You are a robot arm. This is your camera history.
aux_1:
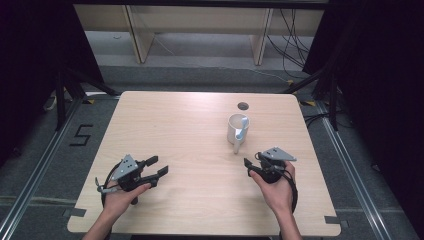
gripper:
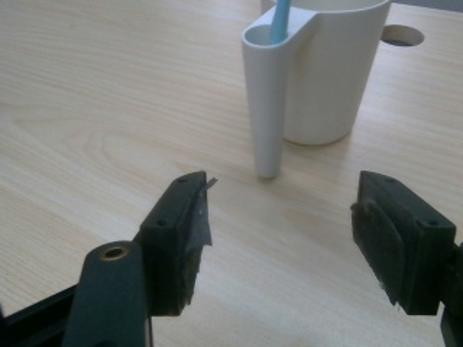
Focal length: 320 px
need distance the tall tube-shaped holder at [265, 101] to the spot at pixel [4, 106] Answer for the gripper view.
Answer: 260 mm
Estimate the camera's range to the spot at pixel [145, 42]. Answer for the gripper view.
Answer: 347 mm
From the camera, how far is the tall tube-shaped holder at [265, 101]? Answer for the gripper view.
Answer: 154 mm
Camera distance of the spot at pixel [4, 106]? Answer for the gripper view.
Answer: 294 mm
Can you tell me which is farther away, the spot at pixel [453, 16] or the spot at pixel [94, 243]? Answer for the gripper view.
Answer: the spot at pixel [453, 16]
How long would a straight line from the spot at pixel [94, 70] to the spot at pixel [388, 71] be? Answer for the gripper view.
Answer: 280 mm
